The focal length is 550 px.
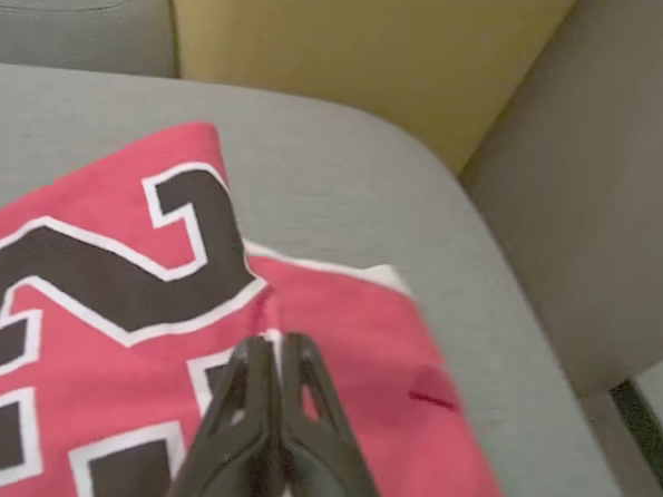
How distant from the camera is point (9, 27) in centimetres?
40.2

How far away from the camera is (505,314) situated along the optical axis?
0.997 feet

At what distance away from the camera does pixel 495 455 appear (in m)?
0.235

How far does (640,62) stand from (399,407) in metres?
0.392

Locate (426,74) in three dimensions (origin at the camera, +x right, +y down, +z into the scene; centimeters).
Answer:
(7.6, -14.1, 47.8)

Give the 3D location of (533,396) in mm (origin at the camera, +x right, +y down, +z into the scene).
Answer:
(97, 71, 270)

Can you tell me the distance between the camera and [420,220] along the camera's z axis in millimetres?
335

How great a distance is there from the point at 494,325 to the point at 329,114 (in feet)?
0.614

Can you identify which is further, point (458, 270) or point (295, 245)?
point (458, 270)

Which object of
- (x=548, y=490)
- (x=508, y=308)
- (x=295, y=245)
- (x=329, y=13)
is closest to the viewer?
(x=548, y=490)

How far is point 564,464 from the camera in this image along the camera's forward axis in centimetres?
24.9

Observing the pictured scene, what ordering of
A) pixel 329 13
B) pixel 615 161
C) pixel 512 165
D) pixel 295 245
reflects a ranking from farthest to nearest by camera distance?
1. pixel 512 165
2. pixel 615 161
3. pixel 329 13
4. pixel 295 245

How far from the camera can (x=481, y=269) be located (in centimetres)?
32.4

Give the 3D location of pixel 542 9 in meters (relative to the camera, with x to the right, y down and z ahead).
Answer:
(0.161, -0.183, 0.464)

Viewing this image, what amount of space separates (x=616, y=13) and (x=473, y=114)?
12.7cm

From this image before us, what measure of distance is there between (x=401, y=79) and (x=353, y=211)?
0.663 ft

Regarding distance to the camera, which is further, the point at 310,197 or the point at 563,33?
the point at 563,33

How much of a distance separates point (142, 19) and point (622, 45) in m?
0.385

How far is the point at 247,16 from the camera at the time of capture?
42.3 cm

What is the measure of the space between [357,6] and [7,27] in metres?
0.259

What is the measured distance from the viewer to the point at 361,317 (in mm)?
208

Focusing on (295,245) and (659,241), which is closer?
(295,245)

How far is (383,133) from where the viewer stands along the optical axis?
0.401m
